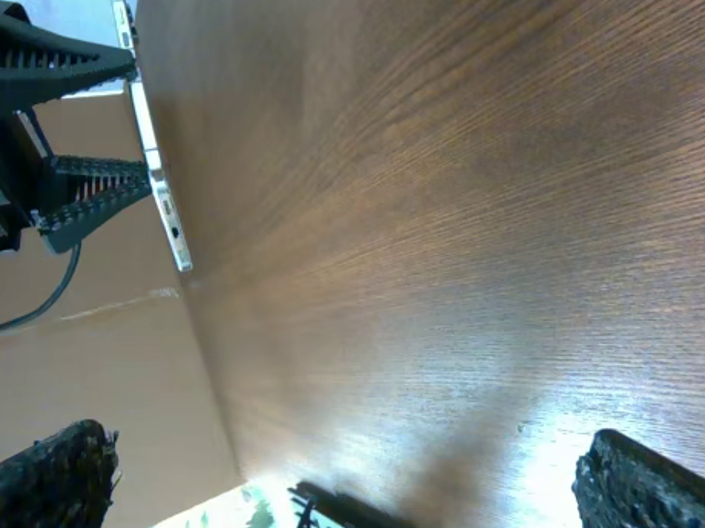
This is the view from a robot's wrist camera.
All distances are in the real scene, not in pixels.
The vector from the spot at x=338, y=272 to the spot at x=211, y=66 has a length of 0.308 meters.
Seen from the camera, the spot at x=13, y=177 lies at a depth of 0.273 meters.
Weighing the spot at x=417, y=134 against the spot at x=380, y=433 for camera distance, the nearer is the spot at x=417, y=134.
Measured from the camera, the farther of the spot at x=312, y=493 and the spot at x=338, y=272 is the spot at x=312, y=493.
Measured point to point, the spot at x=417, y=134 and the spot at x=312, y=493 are 0.508 meters apart.
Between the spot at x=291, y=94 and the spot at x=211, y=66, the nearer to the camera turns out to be the spot at x=291, y=94.
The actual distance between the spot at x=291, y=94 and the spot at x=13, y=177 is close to 0.229 meters.
